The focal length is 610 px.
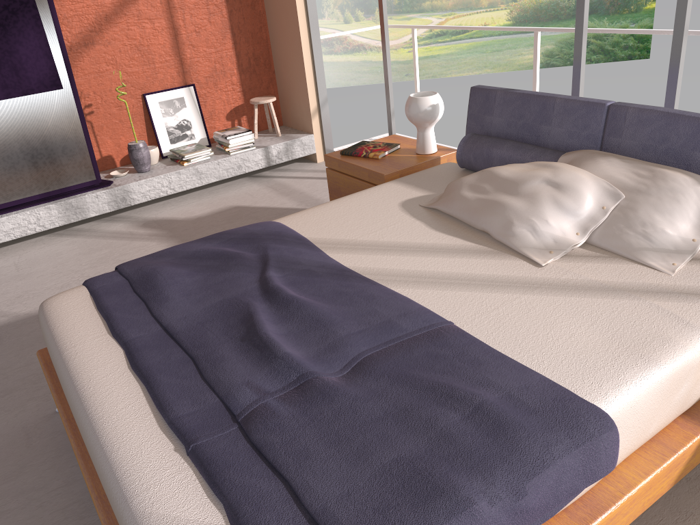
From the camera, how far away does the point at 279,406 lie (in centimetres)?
158

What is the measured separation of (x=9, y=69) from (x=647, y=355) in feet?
14.2

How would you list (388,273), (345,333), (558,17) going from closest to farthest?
(345,333), (388,273), (558,17)

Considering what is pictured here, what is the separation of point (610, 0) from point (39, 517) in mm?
22330

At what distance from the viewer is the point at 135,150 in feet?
15.8

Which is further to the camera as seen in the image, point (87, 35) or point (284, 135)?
point (284, 135)

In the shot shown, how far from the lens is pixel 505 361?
66.8 inches

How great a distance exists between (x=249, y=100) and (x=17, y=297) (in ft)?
9.25

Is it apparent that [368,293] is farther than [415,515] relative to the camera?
Yes

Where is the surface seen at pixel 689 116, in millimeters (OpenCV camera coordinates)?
(1320, -567, 2357)

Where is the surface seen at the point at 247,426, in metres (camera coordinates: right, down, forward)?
(-0.26, 0.42, 1.54)

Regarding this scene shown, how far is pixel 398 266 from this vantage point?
2.30m

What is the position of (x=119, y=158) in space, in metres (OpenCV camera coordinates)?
(-1.97, -0.89, 5.17)

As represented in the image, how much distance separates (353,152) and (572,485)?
2618 mm

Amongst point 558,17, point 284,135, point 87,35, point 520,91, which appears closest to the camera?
point 520,91

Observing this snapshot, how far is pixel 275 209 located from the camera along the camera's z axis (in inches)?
182

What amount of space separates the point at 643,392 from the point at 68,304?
6.54ft

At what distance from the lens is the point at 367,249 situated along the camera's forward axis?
247 centimetres

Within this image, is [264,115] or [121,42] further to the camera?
[264,115]

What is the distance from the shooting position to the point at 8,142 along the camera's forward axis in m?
4.27

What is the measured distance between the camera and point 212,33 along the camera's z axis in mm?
5279

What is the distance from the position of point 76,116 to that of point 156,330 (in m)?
3.06

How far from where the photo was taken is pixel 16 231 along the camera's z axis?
436 cm
